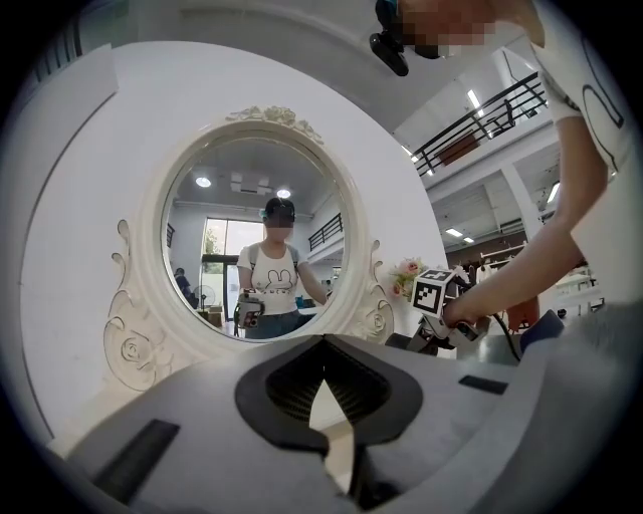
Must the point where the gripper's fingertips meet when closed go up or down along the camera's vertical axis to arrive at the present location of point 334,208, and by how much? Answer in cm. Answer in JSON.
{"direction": "up", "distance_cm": 20.7}

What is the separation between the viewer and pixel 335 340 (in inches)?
3.75

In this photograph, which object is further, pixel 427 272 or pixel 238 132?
pixel 238 132

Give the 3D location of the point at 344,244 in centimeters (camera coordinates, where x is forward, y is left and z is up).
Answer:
(42.5, -6.4, 3.7)

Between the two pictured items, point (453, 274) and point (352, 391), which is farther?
point (453, 274)

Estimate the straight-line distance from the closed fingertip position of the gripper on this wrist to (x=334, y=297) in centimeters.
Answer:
25.5

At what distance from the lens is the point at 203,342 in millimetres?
189

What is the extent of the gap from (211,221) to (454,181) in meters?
3.421

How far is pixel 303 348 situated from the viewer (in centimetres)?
8.5

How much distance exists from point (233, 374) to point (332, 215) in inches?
17.22

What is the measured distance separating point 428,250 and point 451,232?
16.171 ft

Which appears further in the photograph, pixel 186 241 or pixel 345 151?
pixel 345 151

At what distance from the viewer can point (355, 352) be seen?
0.078 m

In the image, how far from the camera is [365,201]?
18.98 inches

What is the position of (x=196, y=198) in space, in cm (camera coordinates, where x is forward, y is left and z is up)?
(27.4, 28.5, 13.6)

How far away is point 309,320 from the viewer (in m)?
0.319

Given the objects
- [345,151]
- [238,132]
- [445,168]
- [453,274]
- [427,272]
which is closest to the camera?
[453,274]

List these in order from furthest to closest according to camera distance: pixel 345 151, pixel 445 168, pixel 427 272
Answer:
pixel 445 168 > pixel 345 151 > pixel 427 272

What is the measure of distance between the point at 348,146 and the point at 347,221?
372 millimetres

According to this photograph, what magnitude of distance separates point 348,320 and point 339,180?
40.5 centimetres

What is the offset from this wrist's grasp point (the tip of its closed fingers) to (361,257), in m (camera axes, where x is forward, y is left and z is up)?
(0.278, -0.096, 0.054)

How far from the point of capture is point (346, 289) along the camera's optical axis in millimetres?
358

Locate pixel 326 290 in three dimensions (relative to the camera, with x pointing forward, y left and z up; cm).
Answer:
(36.3, -1.1, -8.1)

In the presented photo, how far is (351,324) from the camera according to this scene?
34.0 cm

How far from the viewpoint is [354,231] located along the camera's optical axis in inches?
16.42

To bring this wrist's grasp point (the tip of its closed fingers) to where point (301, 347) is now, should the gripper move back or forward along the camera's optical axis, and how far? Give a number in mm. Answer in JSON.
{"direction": "back", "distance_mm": 24}

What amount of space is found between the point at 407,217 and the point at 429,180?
289.3cm
